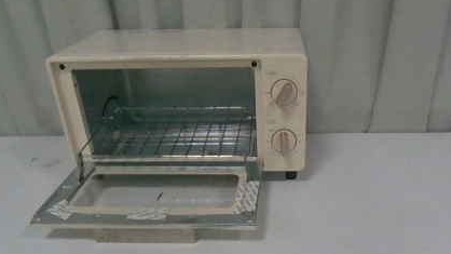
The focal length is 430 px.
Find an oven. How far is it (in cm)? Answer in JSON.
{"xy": [176, 118], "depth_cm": 76.4}
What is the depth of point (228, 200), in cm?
59.6
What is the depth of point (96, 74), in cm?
68.4
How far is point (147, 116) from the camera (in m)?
0.765
